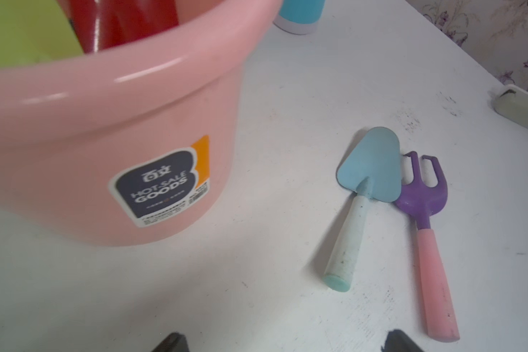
[request] Suppose the pink bucket at (x=41, y=133) moved straight down the image without any sideways drift. Would it end up in the left half of the frame?
[reply] Yes.
[request] When the pink bucket at (x=41, y=133) is dragged toward the photo's centre, which side of it trails, left or right?
[reply] Left.
